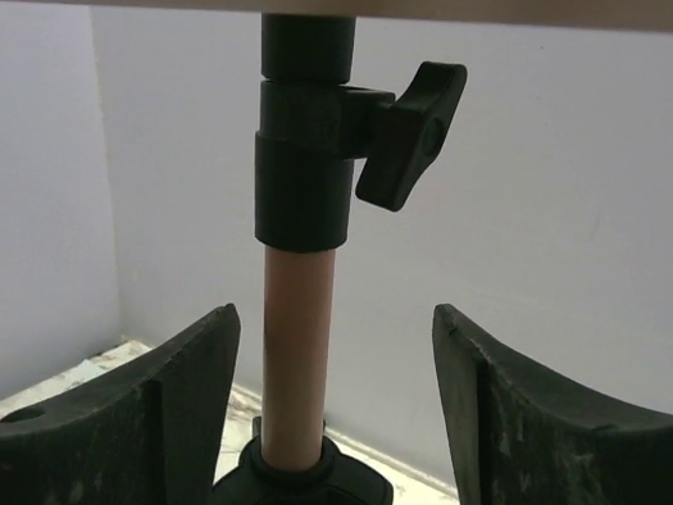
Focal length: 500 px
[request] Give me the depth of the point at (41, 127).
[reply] It's roughly 25.8in from the lens.
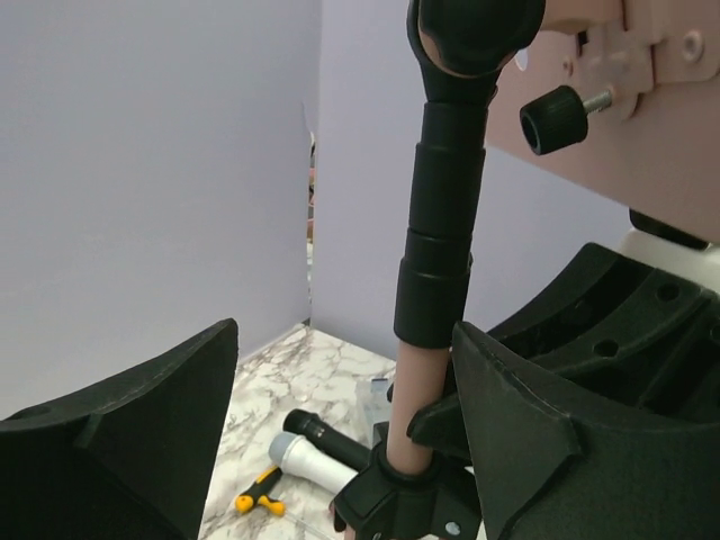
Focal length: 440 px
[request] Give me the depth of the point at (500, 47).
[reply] It's roughly 4.6in from the lens.
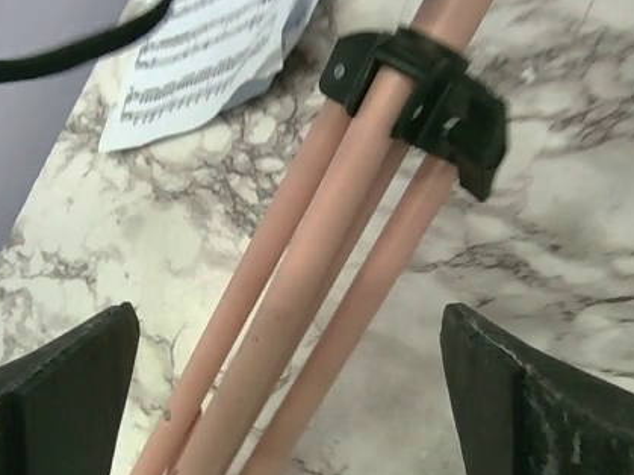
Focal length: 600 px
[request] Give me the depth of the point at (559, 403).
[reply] It's roughly 3.3in from the lens.
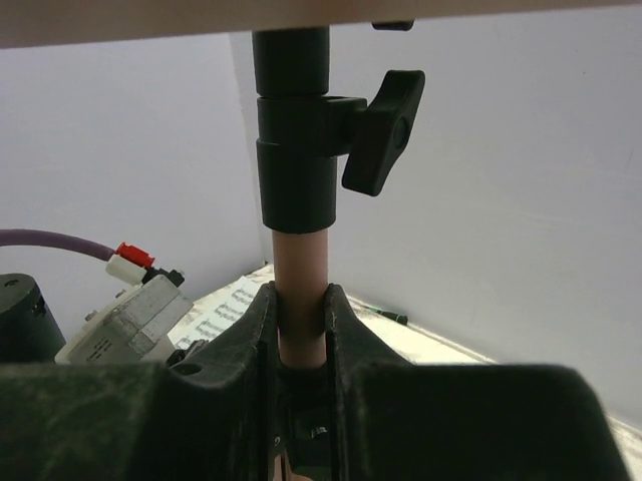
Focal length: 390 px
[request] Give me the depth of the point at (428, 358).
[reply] It's roughly 24.0in from the lens.
